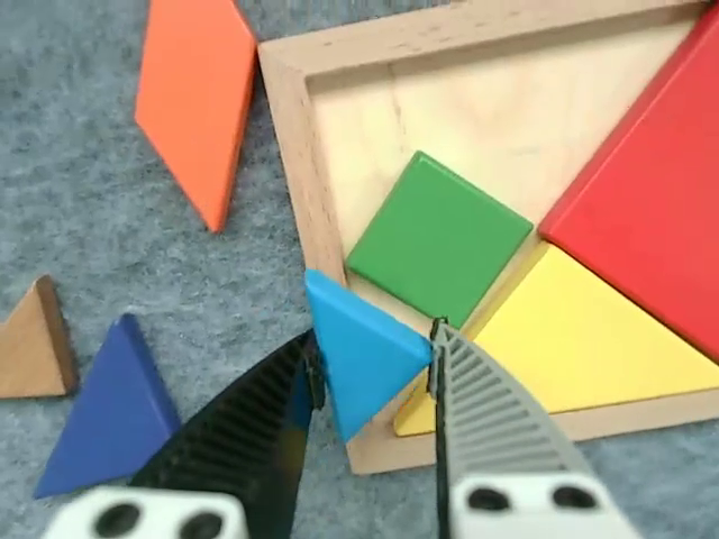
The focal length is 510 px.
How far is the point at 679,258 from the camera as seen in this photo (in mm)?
131

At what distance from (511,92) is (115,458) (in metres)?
0.149

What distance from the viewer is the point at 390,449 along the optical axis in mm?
150

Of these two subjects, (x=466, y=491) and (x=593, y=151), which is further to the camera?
(x=593, y=151)

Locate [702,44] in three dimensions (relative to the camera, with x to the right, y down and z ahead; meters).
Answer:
(0.081, -0.053, 0.118)

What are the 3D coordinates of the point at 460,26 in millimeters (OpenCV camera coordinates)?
(23, -57, 119)

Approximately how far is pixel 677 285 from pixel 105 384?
0.157 metres

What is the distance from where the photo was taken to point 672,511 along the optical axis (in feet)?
0.534

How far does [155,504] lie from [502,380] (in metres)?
0.065

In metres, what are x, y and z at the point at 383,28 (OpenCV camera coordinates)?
(0.006, -0.056, 0.119)

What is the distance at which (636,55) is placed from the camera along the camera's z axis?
0.126 metres

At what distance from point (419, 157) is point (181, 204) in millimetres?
65

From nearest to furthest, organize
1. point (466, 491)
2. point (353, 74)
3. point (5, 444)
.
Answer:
point (466, 491), point (353, 74), point (5, 444)

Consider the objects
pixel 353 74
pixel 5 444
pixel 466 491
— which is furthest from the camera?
pixel 5 444

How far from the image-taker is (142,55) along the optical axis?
129 mm

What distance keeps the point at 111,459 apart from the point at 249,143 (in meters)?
0.099

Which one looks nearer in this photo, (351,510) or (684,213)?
(684,213)

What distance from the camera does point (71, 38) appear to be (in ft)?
0.419

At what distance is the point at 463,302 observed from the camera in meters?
0.134

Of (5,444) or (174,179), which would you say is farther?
(5,444)

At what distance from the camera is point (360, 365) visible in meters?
0.118

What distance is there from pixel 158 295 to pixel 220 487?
3.11 inches

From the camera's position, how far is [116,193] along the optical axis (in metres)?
0.138
